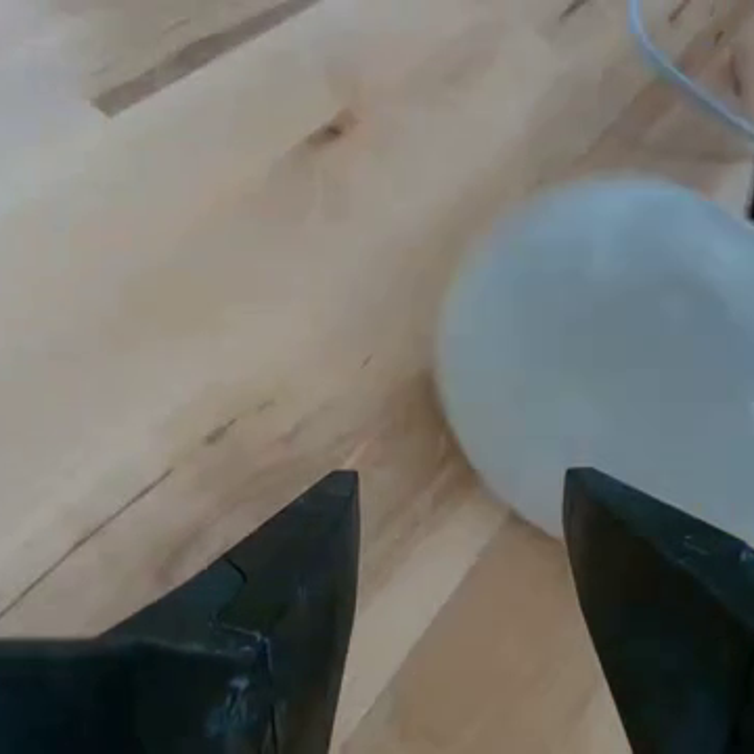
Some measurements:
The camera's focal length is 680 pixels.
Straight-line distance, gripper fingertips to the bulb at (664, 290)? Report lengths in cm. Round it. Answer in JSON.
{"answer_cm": 17}

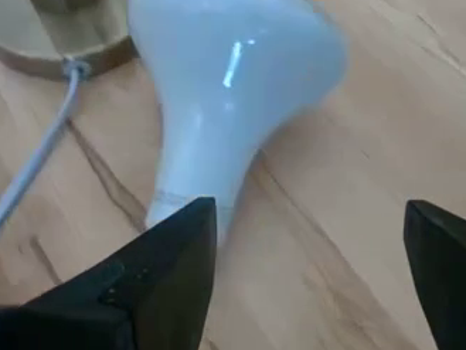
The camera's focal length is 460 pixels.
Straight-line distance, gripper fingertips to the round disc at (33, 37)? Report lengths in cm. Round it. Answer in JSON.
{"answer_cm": 17}

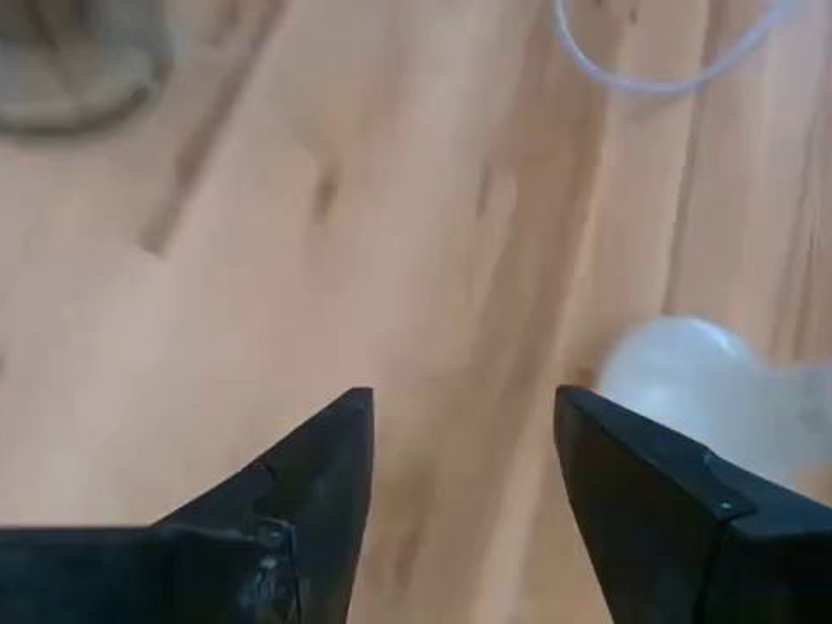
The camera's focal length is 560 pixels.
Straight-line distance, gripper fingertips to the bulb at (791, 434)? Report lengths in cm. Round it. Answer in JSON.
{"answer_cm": 27}

